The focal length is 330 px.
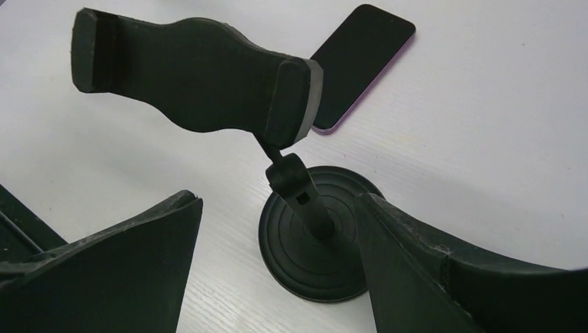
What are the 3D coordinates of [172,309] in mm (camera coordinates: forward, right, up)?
(115, -43, -50)

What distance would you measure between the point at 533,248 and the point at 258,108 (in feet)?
0.84

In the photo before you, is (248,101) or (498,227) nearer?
(248,101)

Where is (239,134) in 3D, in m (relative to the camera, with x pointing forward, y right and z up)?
(0.334, -0.055, 0.032)

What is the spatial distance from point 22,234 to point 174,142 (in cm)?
19.0

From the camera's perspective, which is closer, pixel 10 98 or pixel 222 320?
pixel 222 320

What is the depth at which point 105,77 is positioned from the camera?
10.4cm

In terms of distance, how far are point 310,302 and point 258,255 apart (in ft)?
0.19

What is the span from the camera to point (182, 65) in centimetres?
10.4

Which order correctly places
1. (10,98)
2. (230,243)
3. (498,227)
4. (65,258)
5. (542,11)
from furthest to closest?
(10,98) → (542,11) → (230,243) → (498,227) → (65,258)

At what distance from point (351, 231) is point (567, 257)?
15.4 centimetres

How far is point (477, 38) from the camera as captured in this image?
1.054 ft

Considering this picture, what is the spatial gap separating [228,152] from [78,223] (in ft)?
0.57

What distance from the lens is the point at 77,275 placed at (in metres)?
0.06

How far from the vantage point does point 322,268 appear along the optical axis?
26.7cm

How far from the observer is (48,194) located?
0.35m

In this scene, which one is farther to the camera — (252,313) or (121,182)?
(121,182)

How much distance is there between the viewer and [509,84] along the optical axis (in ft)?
0.98

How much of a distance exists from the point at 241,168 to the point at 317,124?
0.09 metres

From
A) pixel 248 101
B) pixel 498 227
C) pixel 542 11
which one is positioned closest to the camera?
pixel 248 101

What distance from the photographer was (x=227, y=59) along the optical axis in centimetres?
9.9

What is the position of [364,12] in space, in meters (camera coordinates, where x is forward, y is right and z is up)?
(0.349, 0.074, 0.163)

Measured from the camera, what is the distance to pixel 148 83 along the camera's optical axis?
0.352 ft
